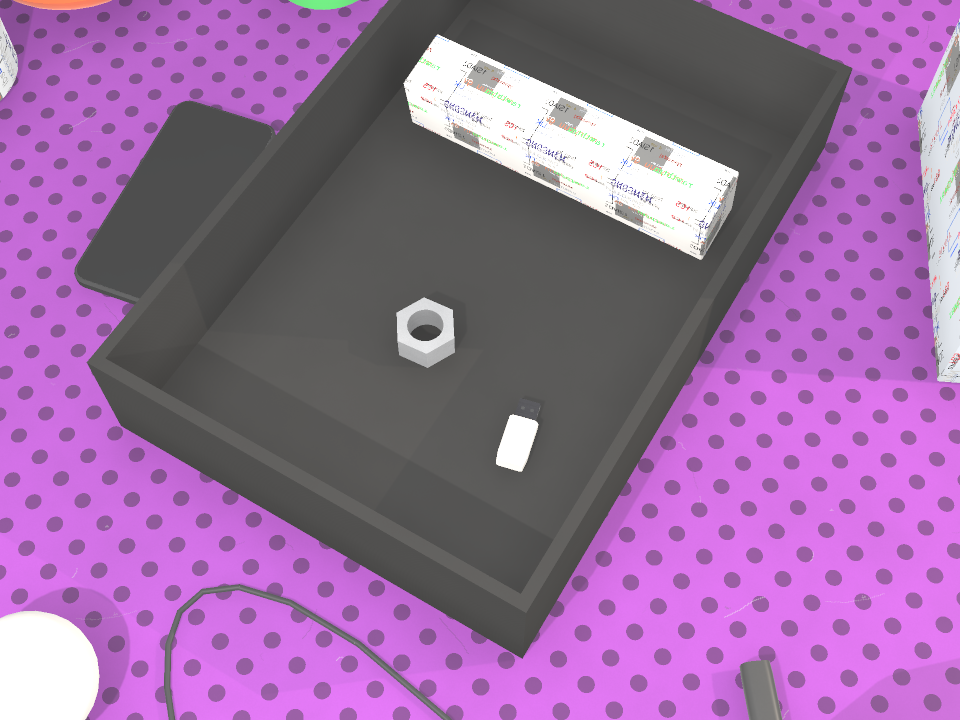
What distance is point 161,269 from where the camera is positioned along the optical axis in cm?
80.3

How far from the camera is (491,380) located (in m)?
0.773

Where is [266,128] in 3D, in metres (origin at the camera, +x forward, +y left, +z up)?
(0.853, 0.134, 0.145)

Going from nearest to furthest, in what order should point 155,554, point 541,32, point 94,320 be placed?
point 155,554 < point 94,320 < point 541,32

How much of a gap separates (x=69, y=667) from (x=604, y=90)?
1.572 feet

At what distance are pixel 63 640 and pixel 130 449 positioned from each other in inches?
5.40

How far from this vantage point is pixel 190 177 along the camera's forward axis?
0.835 metres

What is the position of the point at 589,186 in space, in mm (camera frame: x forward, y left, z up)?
(806, -65, 103)

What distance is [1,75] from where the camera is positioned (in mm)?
858

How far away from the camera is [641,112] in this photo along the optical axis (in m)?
0.865

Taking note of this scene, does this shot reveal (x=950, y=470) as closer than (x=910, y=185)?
Yes

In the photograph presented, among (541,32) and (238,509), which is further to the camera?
(541,32)

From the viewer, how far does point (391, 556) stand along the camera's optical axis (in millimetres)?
679

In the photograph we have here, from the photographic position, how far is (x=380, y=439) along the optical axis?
75.6cm

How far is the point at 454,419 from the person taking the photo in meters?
0.761

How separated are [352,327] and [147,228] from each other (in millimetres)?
142

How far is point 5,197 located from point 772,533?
0.501 metres
